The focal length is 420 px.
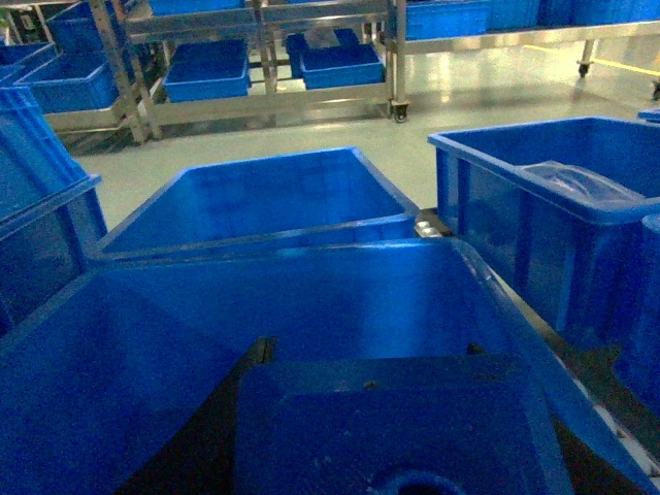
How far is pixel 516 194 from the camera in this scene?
518mm

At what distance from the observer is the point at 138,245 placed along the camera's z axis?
1.675ft

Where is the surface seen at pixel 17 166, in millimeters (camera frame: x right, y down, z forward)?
(-465, -131, 595)

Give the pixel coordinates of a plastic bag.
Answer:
(562, 180)

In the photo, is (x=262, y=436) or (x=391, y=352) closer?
(x=262, y=436)

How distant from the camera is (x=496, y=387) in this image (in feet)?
0.215

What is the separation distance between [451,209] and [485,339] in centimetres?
51.9

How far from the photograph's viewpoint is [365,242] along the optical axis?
376mm

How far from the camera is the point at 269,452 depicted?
0.063 metres

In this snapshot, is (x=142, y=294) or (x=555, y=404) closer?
(x=555, y=404)

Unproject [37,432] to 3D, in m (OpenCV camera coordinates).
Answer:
(-0.211, 0.124, 0.289)

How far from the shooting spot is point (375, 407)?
2.45 inches

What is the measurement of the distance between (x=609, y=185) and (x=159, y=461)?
66.3cm

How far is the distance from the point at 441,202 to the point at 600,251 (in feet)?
1.423

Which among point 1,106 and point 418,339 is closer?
point 418,339

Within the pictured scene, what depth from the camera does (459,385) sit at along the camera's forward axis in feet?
0.221

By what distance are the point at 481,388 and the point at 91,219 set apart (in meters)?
0.807

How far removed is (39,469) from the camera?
287 mm
